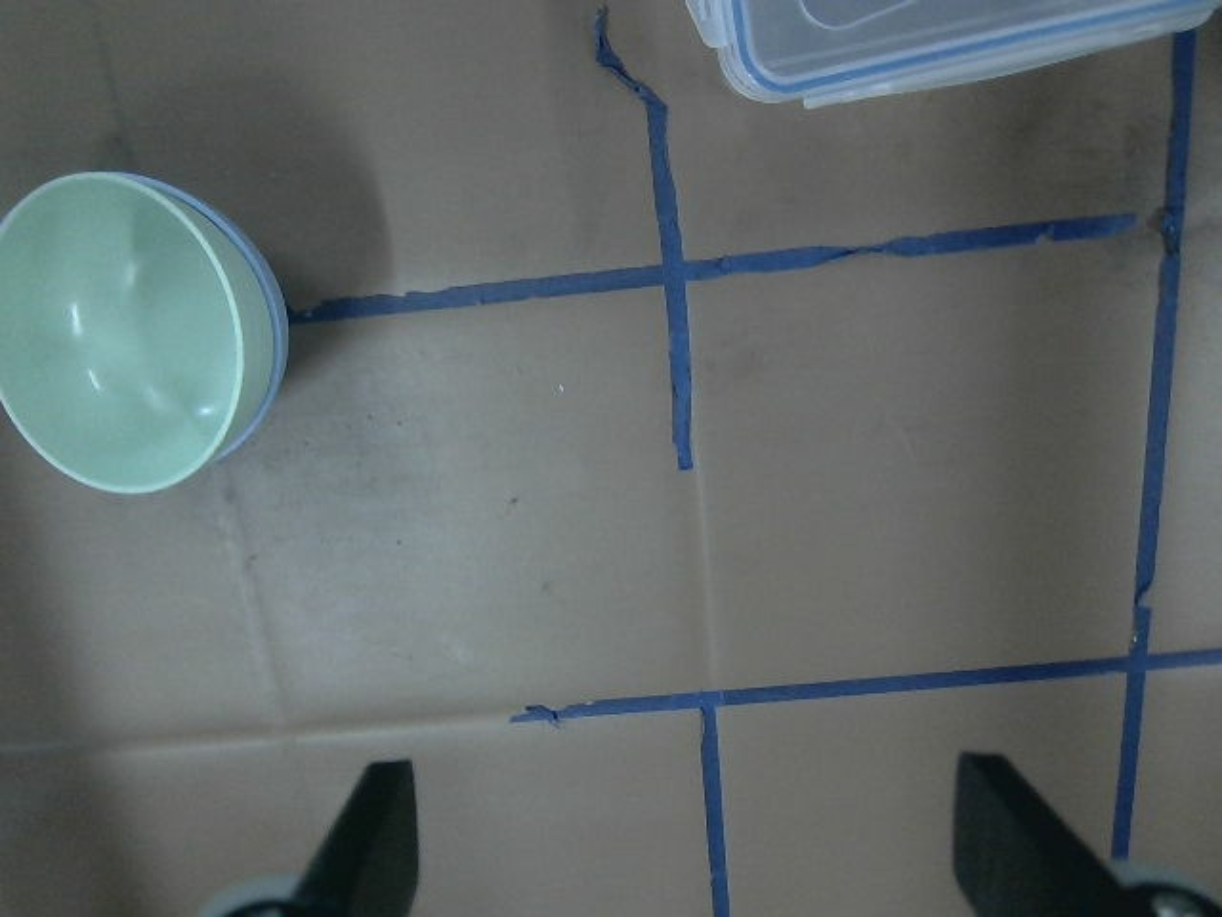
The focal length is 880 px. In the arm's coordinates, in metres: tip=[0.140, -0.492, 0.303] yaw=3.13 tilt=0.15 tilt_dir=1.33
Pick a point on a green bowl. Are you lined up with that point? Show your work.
Green bowl: pixel (138, 348)
Where the gripper would land: (659, 433)
Offset right in the picture: about -0.259 m
Offset up in the picture: about 0.050 m
Picture right, in the arm's axes = (cos(yaw), sin(yaw)) = (cos(3.13), sin(3.13)) = (-1.000, 0.012)
Picture up, in the arm's axes = (-sin(yaw), cos(yaw)) = (-0.012, -1.000)
Move = offset right * picture right + offset up * picture up = -0.259 * (-1.000, 0.012) + 0.050 * (-0.012, -1.000) = (0.258, -0.053) m
Target = tip + move = (0.140, -0.492) + (0.258, -0.053) = (0.398, -0.545) m
Length of the move = sqrt(0.258^2 + (-0.053)^2) = 0.263 m
Lined up (within 0.02 m)? 0.263 >= 0.02, so no
